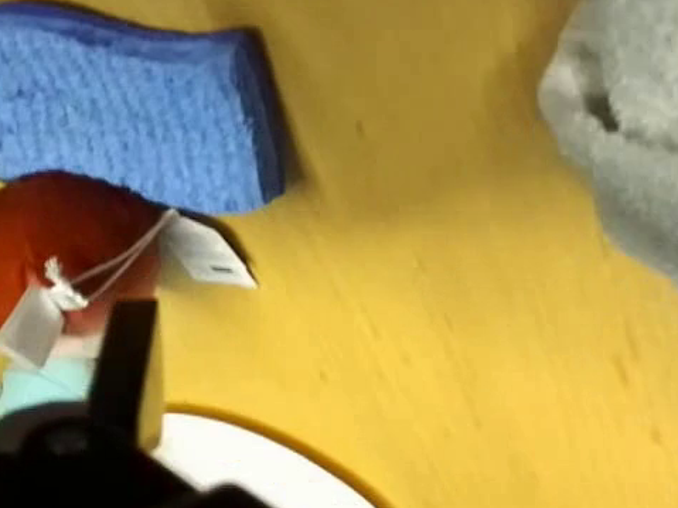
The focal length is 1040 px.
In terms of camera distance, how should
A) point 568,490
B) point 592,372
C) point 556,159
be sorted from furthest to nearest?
point 568,490
point 592,372
point 556,159

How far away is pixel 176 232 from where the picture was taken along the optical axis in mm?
413

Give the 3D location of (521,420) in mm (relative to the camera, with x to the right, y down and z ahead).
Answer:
(74, 68, 432)

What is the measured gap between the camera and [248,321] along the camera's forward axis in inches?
17.92

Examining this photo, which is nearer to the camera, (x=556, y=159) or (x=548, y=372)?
(x=556, y=159)

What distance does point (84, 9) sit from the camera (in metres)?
0.341

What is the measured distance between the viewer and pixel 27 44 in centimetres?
33.3

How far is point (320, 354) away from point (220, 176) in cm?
13.4

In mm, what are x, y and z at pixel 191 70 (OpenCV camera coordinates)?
(-46, -57, 318)

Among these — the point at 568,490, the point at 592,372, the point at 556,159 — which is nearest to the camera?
the point at 556,159

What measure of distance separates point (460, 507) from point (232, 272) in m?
0.176

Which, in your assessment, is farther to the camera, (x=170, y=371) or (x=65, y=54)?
(x=170, y=371)

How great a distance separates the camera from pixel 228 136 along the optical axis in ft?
1.088

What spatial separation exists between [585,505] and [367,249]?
0.167 metres

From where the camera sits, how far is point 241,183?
34.2cm

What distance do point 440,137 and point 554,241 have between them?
5.3 centimetres

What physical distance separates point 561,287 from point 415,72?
0.098 metres

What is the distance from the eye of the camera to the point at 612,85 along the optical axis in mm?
234

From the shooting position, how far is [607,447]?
1.388ft

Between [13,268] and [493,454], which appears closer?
[13,268]

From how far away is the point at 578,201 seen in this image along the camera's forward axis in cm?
32.6

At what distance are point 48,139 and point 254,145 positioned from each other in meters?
0.080

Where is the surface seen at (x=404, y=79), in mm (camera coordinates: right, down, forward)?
(19, -53, 313)
